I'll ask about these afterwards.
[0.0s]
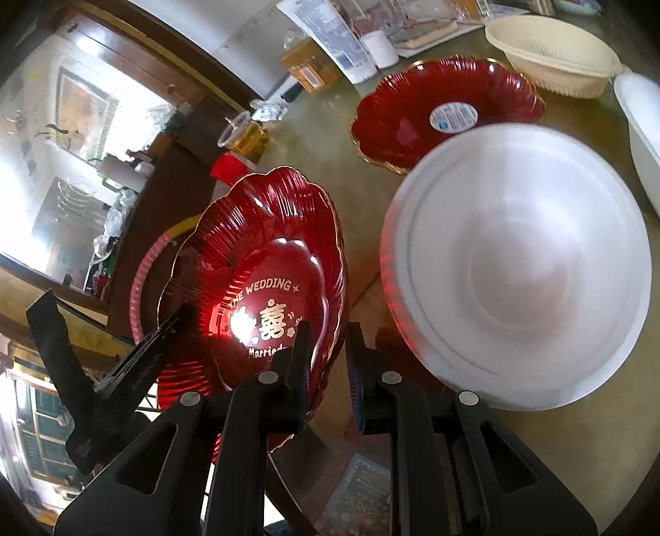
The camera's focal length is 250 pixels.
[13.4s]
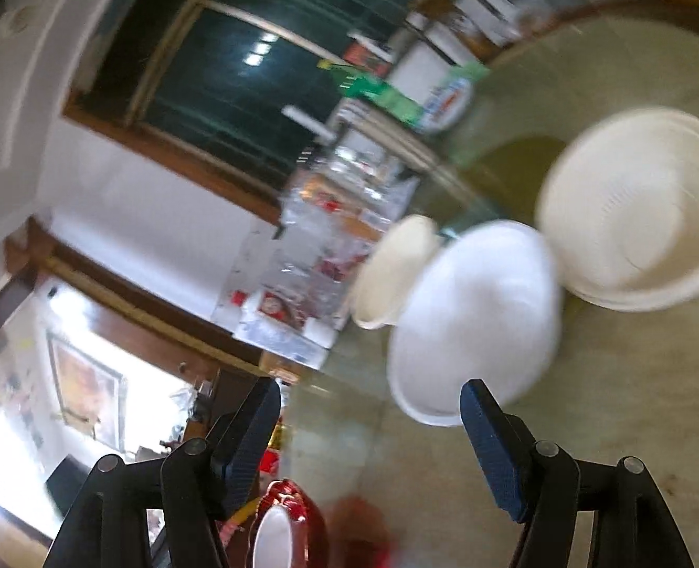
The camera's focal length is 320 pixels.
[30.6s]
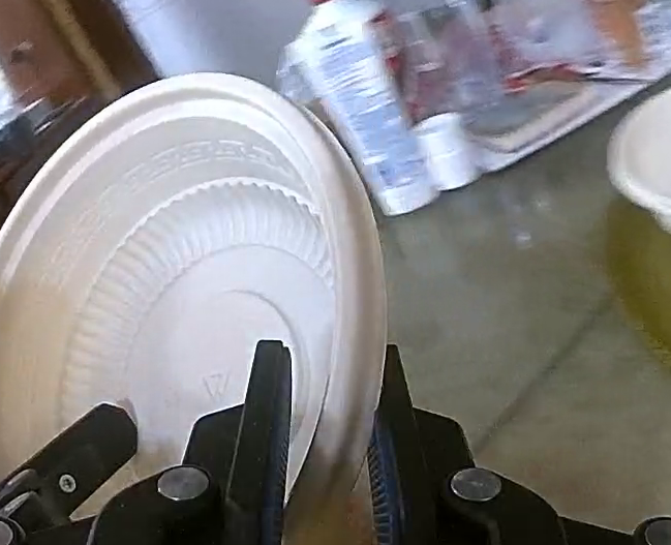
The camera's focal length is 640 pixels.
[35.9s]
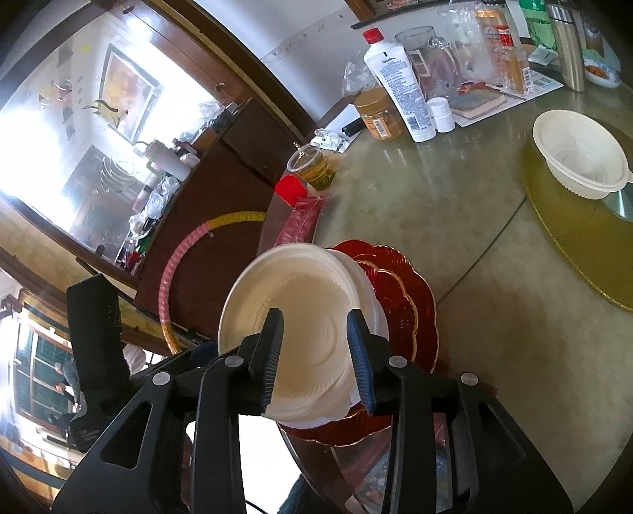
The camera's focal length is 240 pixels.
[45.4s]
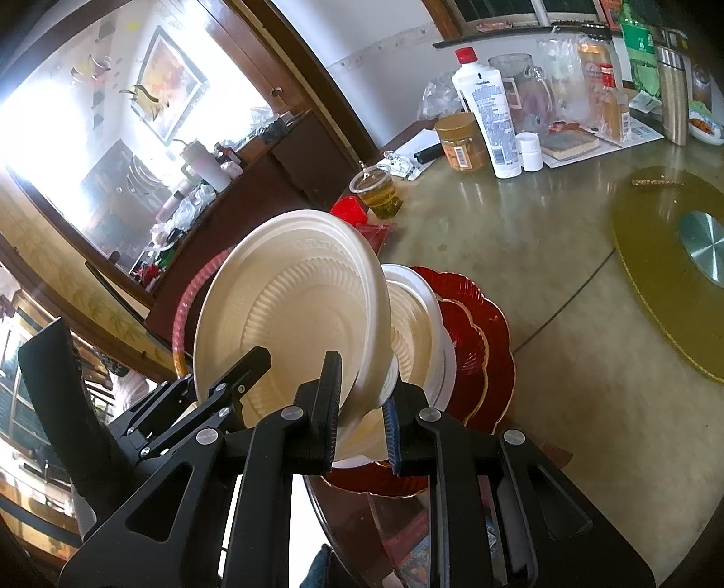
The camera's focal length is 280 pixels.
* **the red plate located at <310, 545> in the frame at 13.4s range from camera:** 0.24 meters
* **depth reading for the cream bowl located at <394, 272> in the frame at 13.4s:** 0.43 meters
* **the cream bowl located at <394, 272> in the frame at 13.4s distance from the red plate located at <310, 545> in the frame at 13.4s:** 0.35 meters
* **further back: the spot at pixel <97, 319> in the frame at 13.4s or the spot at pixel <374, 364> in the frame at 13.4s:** the spot at pixel <97, 319> in the frame at 13.4s
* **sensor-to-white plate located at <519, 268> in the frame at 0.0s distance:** 0.11 meters
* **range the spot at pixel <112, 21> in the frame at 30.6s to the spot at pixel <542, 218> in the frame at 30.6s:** 1.57 meters
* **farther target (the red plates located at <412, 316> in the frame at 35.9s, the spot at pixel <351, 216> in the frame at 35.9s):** the spot at pixel <351, 216> in the frame at 35.9s
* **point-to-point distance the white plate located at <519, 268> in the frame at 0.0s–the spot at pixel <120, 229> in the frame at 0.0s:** 1.20 meters
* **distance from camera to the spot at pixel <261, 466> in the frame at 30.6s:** 0.09 meters
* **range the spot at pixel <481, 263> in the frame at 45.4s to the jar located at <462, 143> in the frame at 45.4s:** 0.18 meters
